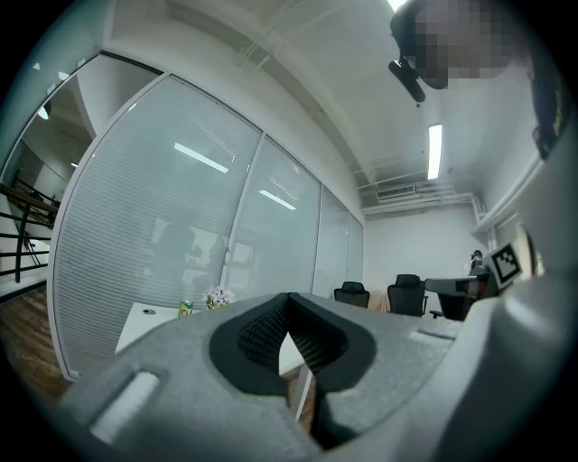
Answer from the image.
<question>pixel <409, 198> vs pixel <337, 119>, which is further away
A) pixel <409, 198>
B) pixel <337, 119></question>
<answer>A) pixel <409, 198></answer>
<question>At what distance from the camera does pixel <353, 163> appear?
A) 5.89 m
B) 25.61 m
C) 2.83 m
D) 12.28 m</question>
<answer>C) 2.83 m</answer>
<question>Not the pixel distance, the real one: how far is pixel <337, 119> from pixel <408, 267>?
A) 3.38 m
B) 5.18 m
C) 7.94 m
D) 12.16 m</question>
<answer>A) 3.38 m</answer>
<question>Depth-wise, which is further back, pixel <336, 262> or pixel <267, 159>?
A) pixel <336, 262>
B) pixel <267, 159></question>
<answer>A) pixel <336, 262></answer>
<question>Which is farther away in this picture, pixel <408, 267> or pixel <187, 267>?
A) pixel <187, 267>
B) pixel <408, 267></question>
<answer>B) pixel <408, 267></answer>
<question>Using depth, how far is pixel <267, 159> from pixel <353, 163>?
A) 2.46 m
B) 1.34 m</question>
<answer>A) 2.46 m</answer>
